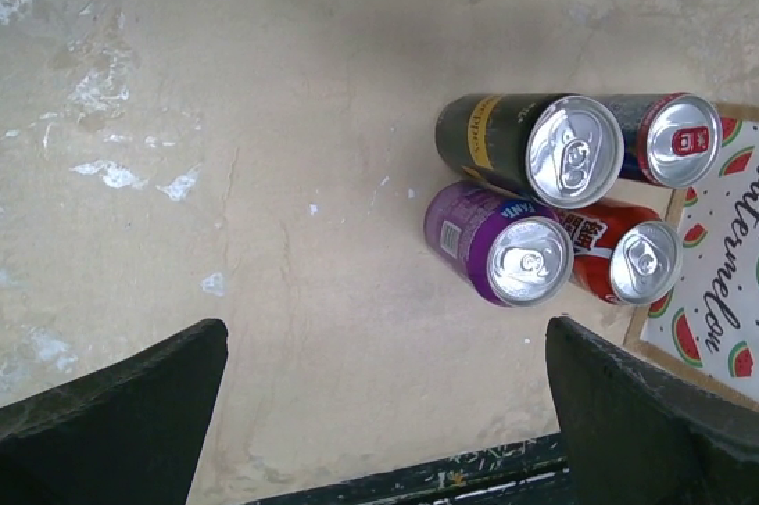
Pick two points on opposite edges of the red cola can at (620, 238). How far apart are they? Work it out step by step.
Physical size ≈ 6.8 cm
Opposite edges: (611, 199), (636, 304)
Apparent size = √((636 − 611)² + (304 − 199)²) = 108 px
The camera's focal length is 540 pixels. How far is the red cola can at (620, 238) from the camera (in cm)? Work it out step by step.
Distance from the camera = focal length × physical size / apparent size = 540 × 6.8 / 108 = 34.0 cm
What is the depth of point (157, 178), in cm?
34.4
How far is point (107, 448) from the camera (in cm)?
9.2
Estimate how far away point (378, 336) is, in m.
0.415
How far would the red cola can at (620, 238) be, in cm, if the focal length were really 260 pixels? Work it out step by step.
Distance from the camera = focal length × physical size / apparent size = 260 × 6.8 / 108 = 16.4 cm
